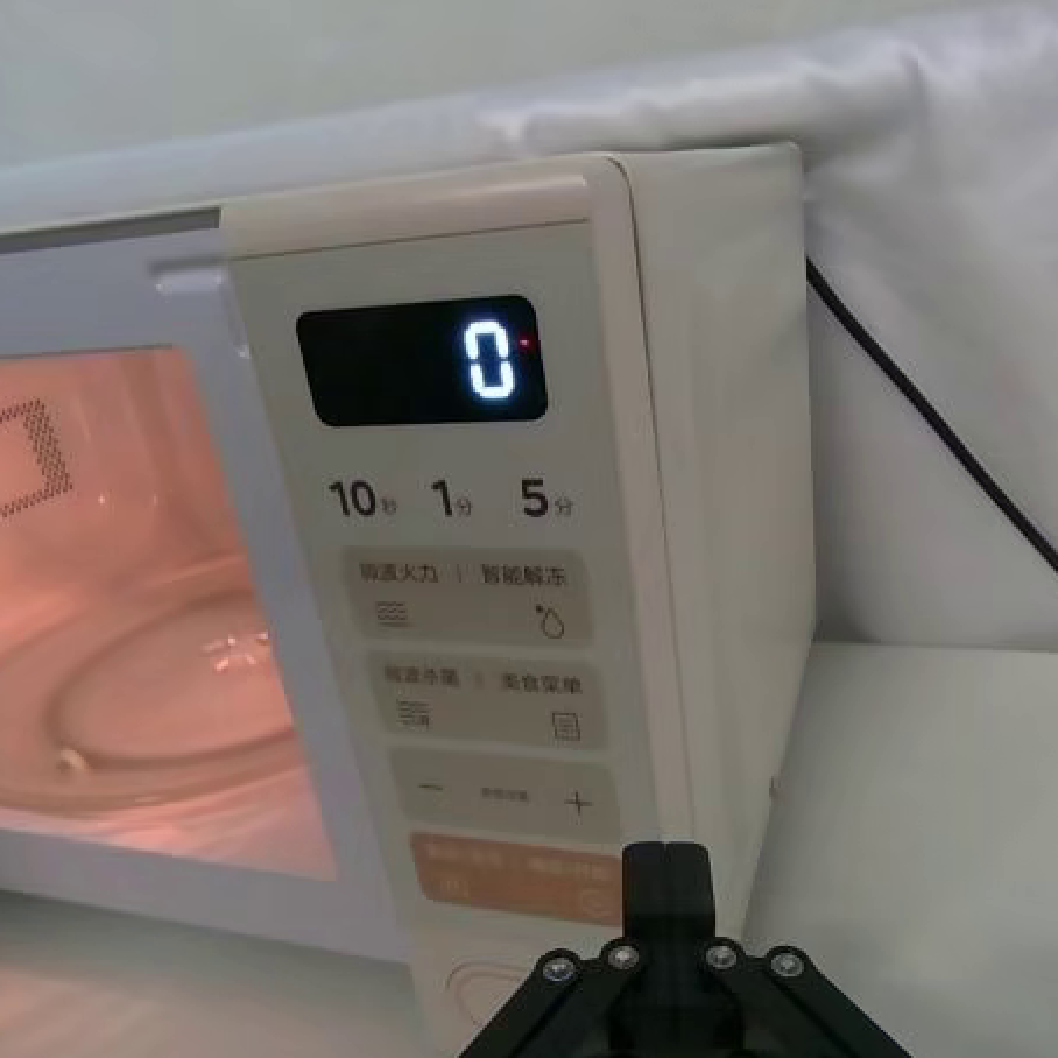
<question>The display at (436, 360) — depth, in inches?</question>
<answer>7.1 in</answer>
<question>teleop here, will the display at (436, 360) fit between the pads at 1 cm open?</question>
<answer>no</answer>
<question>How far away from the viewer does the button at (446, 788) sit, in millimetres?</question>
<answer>226 mm</answer>
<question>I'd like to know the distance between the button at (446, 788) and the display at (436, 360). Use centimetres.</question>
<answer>10.6 cm</answer>
